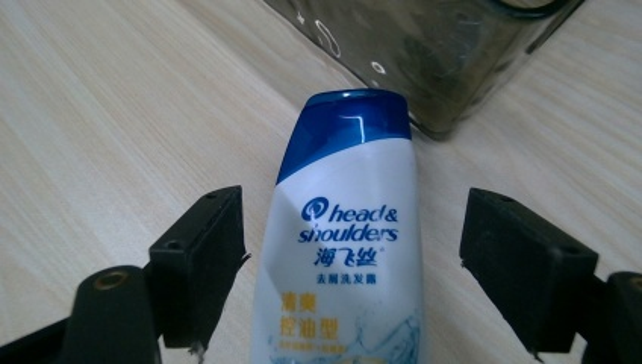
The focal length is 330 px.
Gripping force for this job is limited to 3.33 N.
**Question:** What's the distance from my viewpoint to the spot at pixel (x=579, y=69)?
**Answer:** Maybe 15.9 centimeters.

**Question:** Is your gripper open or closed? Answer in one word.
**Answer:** Open

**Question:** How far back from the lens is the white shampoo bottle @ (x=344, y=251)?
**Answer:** I'd say 10.6 centimeters.

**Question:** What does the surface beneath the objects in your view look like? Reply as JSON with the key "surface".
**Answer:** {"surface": "light wood-grain"}

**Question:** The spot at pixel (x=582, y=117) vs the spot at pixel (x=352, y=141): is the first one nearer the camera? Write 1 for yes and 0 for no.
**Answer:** 0

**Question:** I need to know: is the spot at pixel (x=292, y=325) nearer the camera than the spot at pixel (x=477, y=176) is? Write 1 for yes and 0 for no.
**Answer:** 1

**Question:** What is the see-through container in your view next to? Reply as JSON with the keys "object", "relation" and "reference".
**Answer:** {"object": "see-through container", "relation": "next to", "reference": "shampoo bottle"}

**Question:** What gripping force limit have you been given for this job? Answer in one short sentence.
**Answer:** The gripping force limit is 3.33 N.

